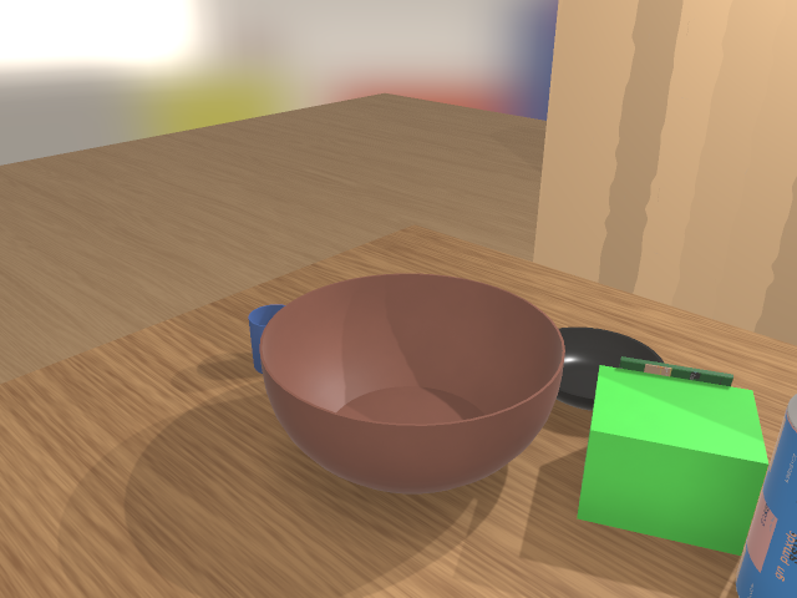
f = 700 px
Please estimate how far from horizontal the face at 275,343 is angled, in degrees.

85 deg.

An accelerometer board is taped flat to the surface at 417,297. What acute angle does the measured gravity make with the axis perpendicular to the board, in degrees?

85 deg.

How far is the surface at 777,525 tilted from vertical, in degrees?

0 deg.

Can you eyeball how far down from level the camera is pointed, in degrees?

26 deg.

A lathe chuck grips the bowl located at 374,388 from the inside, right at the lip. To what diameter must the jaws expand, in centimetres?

19.4 cm.

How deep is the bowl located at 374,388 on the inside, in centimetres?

8.0 cm.

